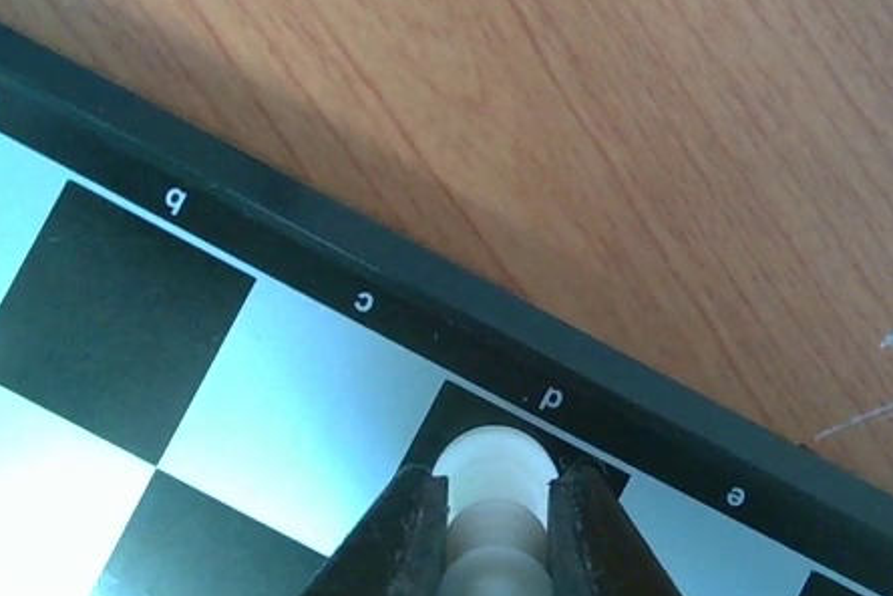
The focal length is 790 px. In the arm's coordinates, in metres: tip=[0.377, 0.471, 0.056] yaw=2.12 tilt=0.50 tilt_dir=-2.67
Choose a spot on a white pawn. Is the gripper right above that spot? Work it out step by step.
White pawn: at (497, 588)
Where the gripper would land: (504, 509)
Error right in the image ~ -0.002 m
Error up in the image ~ -0.003 m
Image right, in the arm's axes = (cos(yaw), sin(yaw)) = (cos(2.12), sin(2.12)) = (-0.522, 0.853)
Image up, in the arm's axes = (-sin(yaw), cos(yaw)) = (-0.853, -0.522)
Move = error right * image right + error up * image up = -0.002 * (-0.522, 0.853) + (-0.003) * (-0.853, -0.522) = (0.004, 0.000) m
New position = tip + move = (0.377, 0.471) + (0.004, 0.000) = (0.381, 0.471) m
Distance to move = sqrt(0.004**2 + 0.000**2) = 0.004 m
Lined up (within 0.02 m)? 0.004 < 0.02, so yes
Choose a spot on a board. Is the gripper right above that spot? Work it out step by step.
Board: at (143, 367)
Where the gripper would land: (504, 509)
Error right in the image ~ -0.052 m
Error up in the image ~ 0.014 m
Image right, in the arm's axes = (cos(yaw), sin(yaw)) = (cos(2.12), sin(2.12)) = (-0.522, 0.853)
Image up, in the arm's axes = (-sin(yaw), cos(yaw)) = (-0.853, -0.522)
Move = error right * image right + error up * image up = -0.052 * (-0.522, 0.853) + 0.014 * (-0.853, -0.522) = (0.015, -0.052) m
New position = tip + move = (0.377, 0.471) + (0.015, -0.052) = (0.392, 0.419) m
Distance to move = sqrt(0.015**2 + (-0.052)**2) = 0.054 m
Lined up (within 0.02 m)? 0.054 >= 0.02, so no
